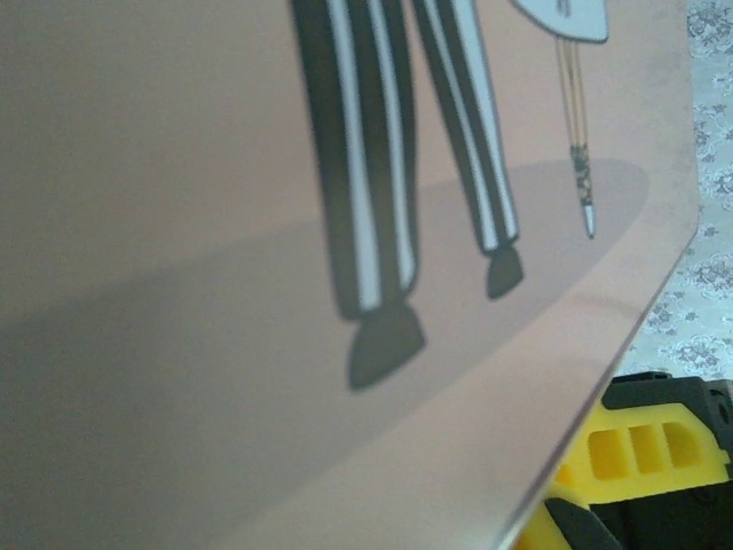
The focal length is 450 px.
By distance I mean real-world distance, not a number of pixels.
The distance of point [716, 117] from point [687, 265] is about 18.0 cm.
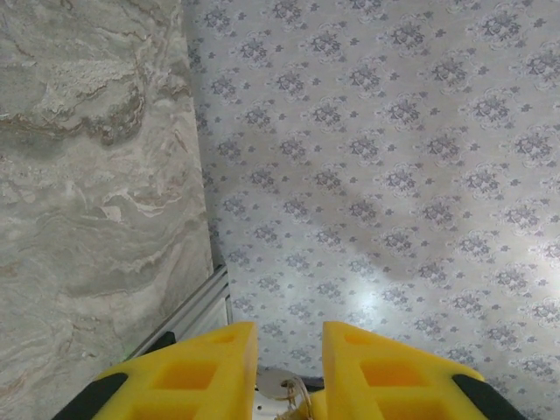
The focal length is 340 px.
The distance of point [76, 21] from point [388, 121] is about 46.5 cm.
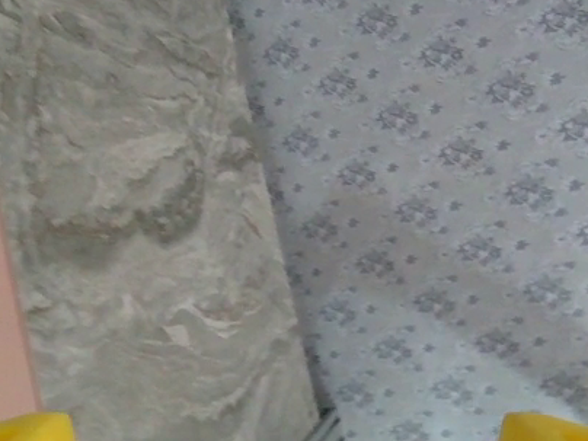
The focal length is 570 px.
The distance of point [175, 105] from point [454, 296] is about 39.6 cm.
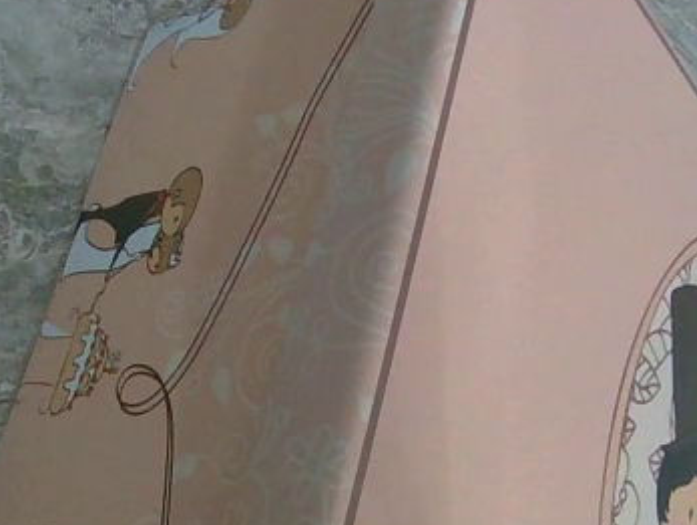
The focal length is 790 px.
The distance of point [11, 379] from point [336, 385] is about 8.0 cm.
